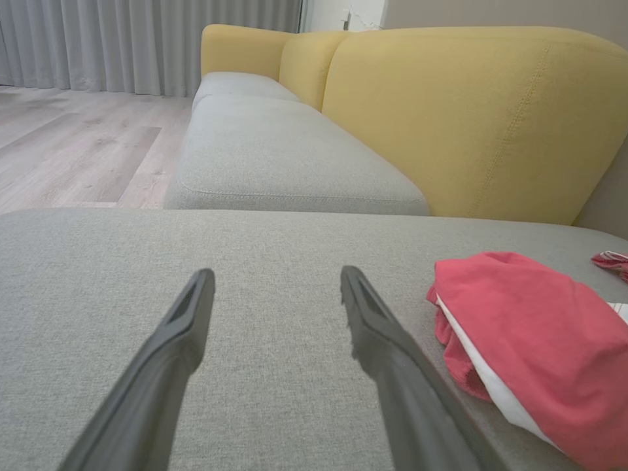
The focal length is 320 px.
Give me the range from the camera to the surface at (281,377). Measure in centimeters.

around 22.0 cm

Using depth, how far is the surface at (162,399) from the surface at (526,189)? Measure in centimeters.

around 78.9 cm

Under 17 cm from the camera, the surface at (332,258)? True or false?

false

